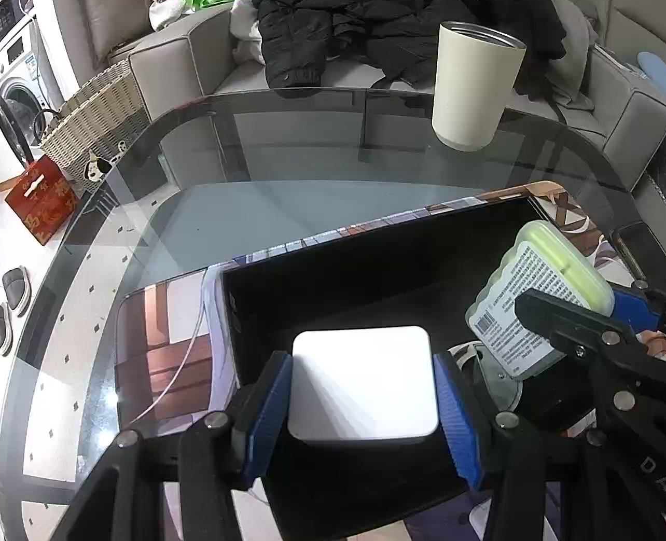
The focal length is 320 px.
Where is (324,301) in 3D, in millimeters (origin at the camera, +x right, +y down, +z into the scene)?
(-5, 17, 176)

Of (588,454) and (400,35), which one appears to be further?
(400,35)

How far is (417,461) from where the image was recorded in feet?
0.471

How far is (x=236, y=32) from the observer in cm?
64.2

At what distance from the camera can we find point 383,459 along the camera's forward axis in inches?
5.73

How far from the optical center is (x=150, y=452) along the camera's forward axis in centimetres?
6.8

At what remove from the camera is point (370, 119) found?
354mm

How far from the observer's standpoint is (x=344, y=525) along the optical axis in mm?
81

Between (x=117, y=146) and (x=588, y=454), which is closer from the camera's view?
(x=588, y=454)

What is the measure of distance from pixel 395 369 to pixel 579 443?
0.231 feet

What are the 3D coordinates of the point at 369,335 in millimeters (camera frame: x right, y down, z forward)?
(14, 25, 121)

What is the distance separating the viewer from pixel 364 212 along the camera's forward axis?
0.264 m

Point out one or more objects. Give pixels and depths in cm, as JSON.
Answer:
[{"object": "white block", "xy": [364, 387], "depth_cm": 11.1}, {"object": "black box", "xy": [376, 294], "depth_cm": 18.9}]

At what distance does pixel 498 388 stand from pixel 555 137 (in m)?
0.390

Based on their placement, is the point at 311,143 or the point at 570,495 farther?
the point at 311,143

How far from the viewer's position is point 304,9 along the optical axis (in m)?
0.605

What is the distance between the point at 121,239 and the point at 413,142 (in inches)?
12.79

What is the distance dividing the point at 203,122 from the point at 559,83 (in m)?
0.800
